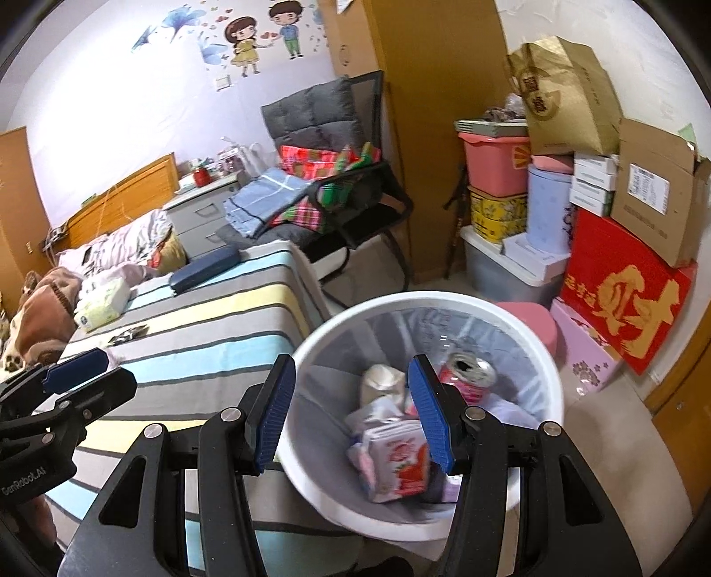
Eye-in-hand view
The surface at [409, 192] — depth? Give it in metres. about 0.899 m
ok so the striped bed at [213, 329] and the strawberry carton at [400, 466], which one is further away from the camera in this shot the striped bed
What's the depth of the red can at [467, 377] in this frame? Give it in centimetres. about 19.1 cm
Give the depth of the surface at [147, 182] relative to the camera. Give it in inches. about 47.6 in
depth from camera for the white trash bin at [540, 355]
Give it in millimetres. about 186 mm
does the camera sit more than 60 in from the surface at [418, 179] no
